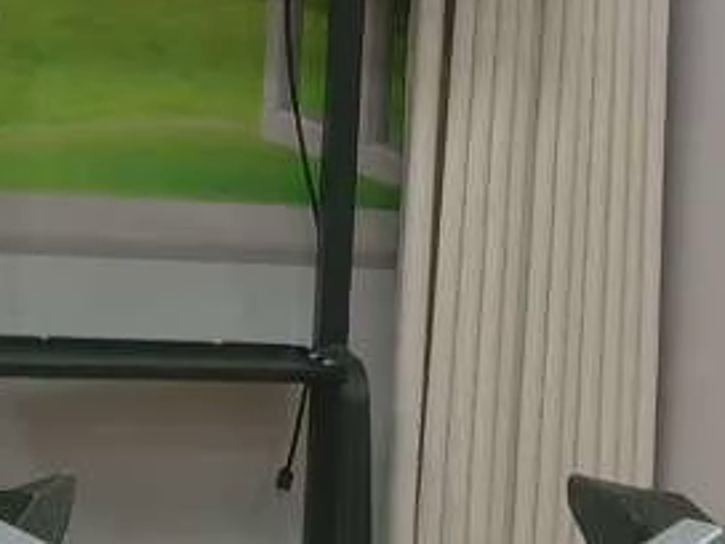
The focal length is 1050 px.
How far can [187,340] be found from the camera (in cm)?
141.3

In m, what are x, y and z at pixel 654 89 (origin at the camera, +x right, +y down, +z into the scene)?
(0.403, -0.255, 1.484)

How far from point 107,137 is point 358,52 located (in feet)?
1.21

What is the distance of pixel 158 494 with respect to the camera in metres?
1.49

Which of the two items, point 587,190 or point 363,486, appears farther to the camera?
point 587,190

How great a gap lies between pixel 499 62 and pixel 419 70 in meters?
0.11

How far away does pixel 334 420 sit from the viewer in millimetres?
1421

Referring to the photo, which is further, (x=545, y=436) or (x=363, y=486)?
(x=545, y=436)

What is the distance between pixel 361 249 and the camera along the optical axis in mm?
1540

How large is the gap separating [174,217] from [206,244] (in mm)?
60

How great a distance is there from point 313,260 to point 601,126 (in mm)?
444

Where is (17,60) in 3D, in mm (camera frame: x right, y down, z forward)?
(-475, -291, 1390)

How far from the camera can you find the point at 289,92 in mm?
1494

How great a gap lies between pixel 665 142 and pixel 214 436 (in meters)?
0.77

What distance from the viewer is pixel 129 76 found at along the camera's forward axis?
1.43 metres

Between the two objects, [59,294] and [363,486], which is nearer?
[363,486]

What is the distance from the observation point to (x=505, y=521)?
147.4cm

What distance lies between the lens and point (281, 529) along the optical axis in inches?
60.66

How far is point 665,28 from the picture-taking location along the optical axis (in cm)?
148.2

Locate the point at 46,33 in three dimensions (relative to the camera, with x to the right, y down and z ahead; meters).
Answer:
(-0.436, -0.329, 1.398)

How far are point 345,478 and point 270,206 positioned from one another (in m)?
0.42
